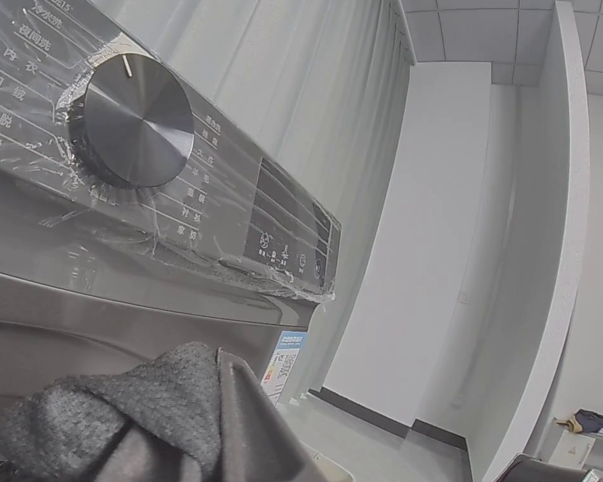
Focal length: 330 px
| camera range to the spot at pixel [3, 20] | 7 cm. |
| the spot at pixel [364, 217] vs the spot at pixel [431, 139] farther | The spot at pixel [431, 139]. |
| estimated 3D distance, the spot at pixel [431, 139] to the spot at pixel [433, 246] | 86 cm. |
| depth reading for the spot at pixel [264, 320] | 29 cm. |
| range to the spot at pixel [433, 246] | 252 cm. |
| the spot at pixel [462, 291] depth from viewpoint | 250 cm. |
